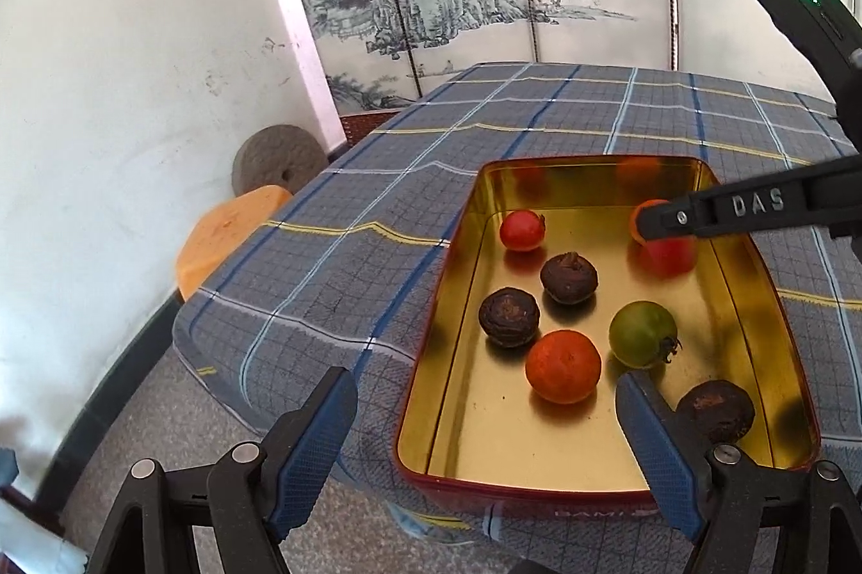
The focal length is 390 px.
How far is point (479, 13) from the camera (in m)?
1.117
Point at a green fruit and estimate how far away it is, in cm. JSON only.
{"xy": [644, 333], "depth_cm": 18.0}
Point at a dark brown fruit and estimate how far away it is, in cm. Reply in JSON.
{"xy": [509, 313], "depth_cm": 21.9}
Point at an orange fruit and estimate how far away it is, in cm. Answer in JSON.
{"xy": [563, 362], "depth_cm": 18.0}
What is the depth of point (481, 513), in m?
0.153
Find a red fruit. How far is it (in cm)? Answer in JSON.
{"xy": [523, 229], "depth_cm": 27.0}
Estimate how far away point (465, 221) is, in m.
0.252
